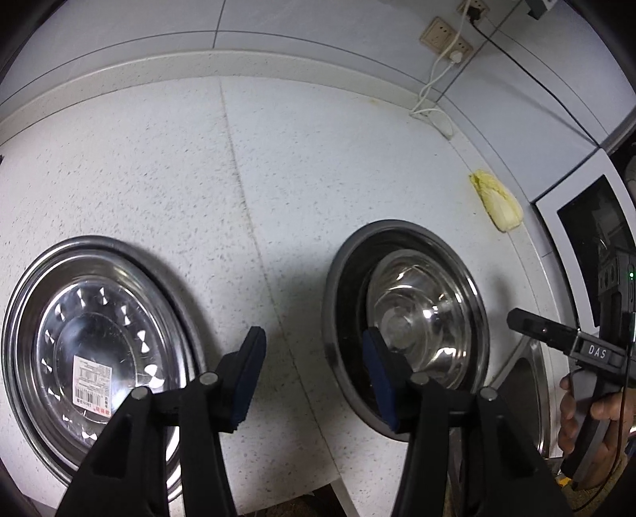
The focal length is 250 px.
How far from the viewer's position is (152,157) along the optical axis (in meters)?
0.19

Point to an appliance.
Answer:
(588, 239)

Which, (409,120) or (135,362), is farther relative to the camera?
(409,120)

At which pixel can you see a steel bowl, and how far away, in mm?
[421,318], 215 mm

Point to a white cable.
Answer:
(433, 115)

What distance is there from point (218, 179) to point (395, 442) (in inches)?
11.37

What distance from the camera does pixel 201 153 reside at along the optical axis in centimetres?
21.5

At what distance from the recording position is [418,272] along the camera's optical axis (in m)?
0.20

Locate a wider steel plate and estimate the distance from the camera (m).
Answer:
(338,278), 0.154 m

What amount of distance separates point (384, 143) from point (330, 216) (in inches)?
8.36

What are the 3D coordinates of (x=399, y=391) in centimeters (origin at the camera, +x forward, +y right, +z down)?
(7.2, 2.9, 4.2)

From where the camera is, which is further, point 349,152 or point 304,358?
point 349,152

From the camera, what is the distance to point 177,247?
0.558 feet

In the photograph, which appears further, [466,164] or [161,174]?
[466,164]

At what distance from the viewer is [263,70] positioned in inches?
12.34

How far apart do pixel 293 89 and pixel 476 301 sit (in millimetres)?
412

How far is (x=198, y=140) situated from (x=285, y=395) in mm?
263

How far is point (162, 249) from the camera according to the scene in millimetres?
165

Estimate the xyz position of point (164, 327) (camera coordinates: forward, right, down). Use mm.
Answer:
(129, -95, 37)

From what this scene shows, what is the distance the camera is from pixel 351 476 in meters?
0.14

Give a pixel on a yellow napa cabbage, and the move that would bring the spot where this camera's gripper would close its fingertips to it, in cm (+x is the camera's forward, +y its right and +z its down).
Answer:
(497,203), offset (25.2, 37.0, -16.5)

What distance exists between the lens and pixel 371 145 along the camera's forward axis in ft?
1.08
